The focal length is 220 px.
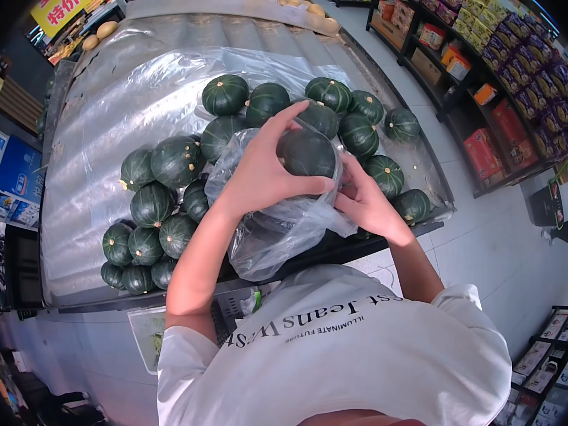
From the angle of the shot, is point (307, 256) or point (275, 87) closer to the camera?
point (275, 87)

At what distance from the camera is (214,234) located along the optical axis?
0.24 metres

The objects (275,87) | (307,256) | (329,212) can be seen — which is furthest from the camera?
(307,256)

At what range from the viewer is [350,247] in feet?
1.28

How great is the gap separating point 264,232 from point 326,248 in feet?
0.52

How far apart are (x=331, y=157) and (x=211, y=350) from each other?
10.93 inches

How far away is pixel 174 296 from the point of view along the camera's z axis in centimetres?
26.4

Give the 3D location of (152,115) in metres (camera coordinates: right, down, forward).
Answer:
(-0.295, -0.224, 0.390)

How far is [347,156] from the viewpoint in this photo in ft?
0.90

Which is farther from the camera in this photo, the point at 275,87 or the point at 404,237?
the point at 275,87

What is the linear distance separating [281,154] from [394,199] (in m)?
0.26

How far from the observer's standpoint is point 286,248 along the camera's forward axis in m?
0.24

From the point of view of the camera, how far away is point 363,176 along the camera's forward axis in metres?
0.27

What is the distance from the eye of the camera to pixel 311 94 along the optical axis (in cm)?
39.9

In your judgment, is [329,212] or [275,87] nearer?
[329,212]

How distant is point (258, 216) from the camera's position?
27.1 cm

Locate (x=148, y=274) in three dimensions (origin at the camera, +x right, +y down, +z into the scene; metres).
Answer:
(-0.299, 0.130, 0.400)

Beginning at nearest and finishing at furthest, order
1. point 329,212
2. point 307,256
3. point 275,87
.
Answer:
1. point 329,212
2. point 275,87
3. point 307,256

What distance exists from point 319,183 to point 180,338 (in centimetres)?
26.2

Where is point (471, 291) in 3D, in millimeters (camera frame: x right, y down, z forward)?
(254, 101, 198)

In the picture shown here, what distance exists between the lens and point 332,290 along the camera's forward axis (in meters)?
0.31

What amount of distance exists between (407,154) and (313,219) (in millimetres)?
416

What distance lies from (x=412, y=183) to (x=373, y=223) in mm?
315
